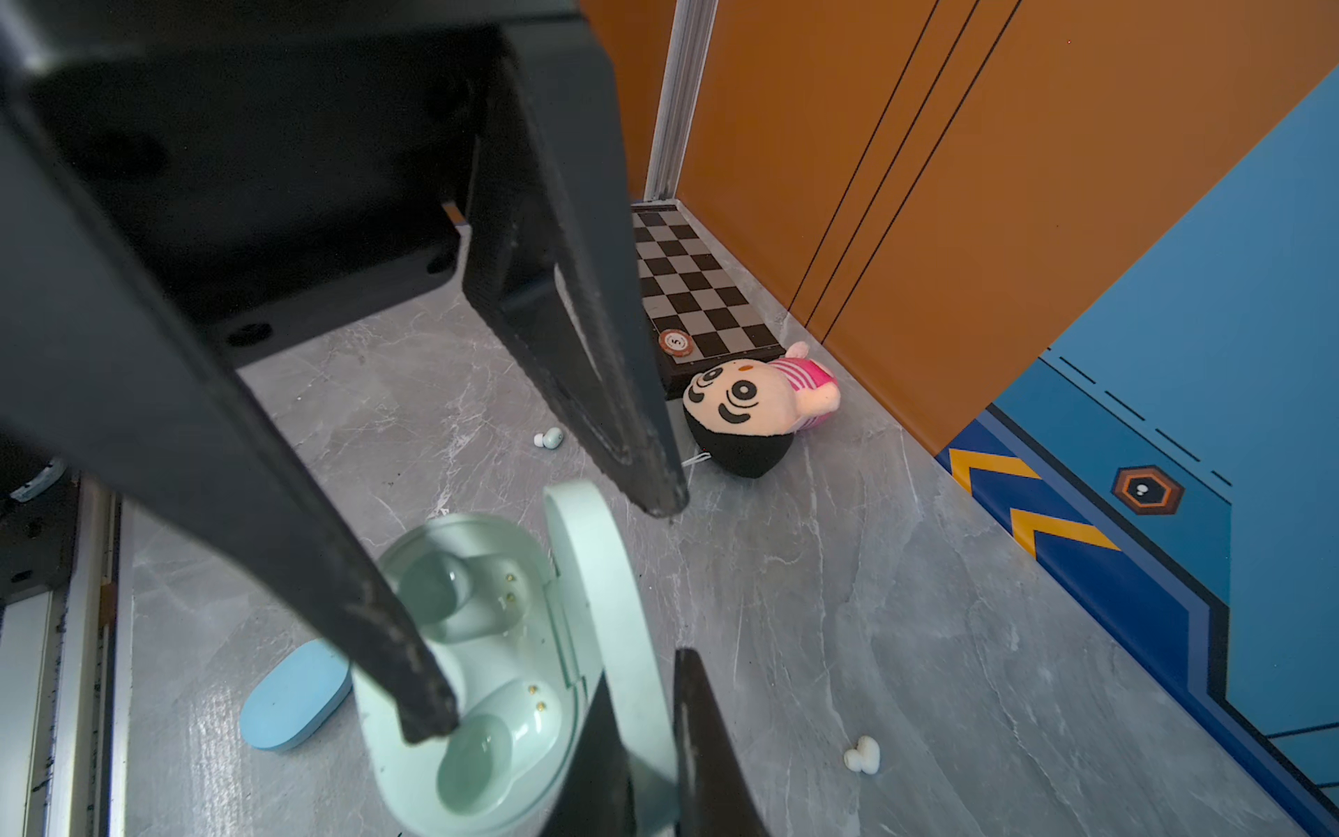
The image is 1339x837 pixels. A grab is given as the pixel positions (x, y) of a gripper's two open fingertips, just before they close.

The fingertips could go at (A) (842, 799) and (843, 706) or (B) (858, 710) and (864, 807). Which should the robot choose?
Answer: B

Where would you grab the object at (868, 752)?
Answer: [[847, 722], [873, 794]]

